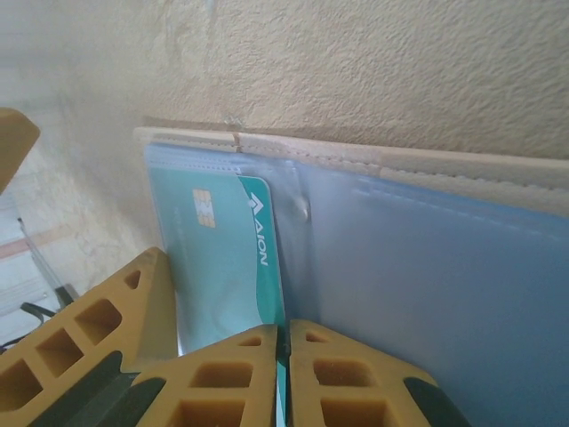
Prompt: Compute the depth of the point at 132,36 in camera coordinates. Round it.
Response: 12 centimetres

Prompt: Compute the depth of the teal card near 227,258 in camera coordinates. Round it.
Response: 10 centimetres

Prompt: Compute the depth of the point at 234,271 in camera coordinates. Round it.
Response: 10 centimetres

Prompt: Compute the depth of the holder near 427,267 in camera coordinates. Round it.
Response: 6 centimetres

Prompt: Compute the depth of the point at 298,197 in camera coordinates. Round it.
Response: 8 centimetres

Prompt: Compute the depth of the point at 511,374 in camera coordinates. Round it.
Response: 6 centimetres

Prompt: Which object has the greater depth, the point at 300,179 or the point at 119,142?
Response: The point at 119,142

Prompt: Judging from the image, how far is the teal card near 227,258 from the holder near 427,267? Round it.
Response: 6 centimetres

